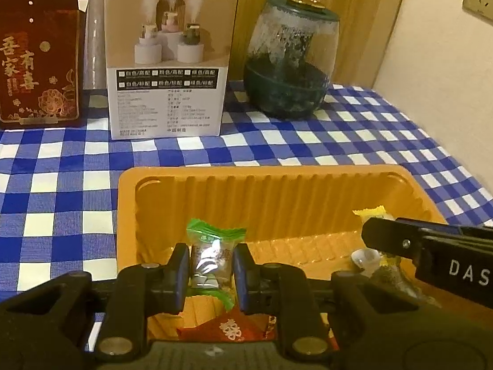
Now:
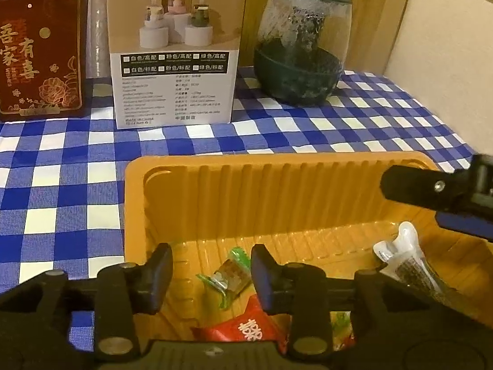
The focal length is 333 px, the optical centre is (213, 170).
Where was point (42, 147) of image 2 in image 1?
[40, 155]
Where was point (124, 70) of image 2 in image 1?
[119, 84]
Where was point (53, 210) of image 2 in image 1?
[51, 215]
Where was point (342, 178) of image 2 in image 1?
[322, 190]
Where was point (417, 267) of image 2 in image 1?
[392, 272]
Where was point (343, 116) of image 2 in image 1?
[329, 129]
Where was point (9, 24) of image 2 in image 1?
[11, 37]
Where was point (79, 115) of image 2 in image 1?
[76, 125]
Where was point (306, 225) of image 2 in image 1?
[287, 232]
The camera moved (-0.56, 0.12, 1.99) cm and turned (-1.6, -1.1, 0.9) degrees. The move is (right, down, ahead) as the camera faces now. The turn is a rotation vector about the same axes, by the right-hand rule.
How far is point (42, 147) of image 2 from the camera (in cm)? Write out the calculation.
Same point in image 1: (40, 155)
Lens distortion: too large to triangulate
Estimated depth ≈ 31.4 cm
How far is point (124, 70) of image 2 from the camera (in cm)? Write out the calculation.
Same point in image 1: (119, 84)
Lens distortion: too large to triangulate
Estimated depth ≈ 31.5 cm
